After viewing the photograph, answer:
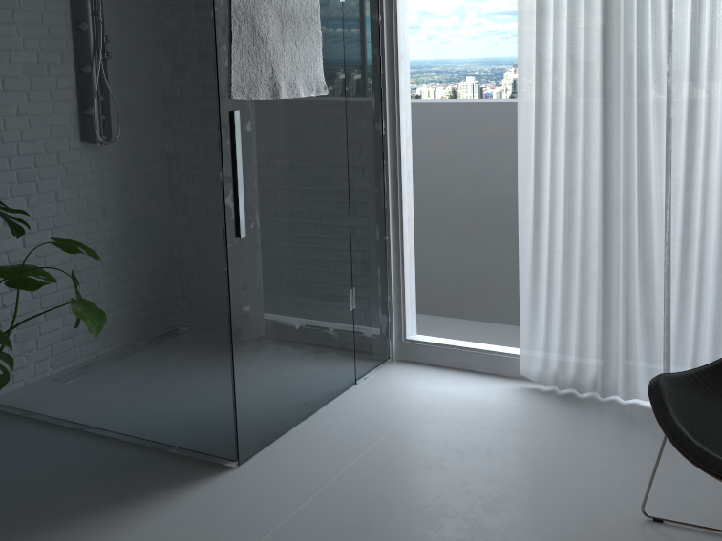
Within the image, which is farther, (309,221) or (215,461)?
(309,221)

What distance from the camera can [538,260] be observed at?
3.55m

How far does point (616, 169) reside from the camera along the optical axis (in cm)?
334

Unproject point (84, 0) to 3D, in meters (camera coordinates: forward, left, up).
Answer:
(3.01, 1.00, 0.98)

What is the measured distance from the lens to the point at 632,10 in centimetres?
316

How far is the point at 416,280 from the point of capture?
13.2ft

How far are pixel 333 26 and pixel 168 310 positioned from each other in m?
1.31

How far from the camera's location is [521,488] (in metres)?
2.89

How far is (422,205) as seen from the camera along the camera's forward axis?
155 inches

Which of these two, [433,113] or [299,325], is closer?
[299,325]

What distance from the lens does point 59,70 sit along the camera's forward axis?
3.14 m

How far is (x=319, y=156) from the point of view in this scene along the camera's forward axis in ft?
11.1

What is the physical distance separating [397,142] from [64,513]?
2.03 meters

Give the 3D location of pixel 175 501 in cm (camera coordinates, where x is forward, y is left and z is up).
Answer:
(292, 61, -76)

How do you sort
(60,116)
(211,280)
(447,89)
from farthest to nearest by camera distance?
(447,89)
(60,116)
(211,280)

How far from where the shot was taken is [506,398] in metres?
3.62

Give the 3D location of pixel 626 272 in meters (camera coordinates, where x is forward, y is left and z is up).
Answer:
(3.39, -1.07, -0.01)

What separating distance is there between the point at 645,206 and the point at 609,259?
262mm

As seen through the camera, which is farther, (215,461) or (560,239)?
(560,239)

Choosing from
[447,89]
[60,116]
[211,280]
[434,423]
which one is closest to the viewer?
[211,280]

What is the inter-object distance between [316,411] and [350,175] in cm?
100

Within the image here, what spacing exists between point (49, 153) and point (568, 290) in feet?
7.06

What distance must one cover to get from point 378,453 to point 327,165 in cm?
115
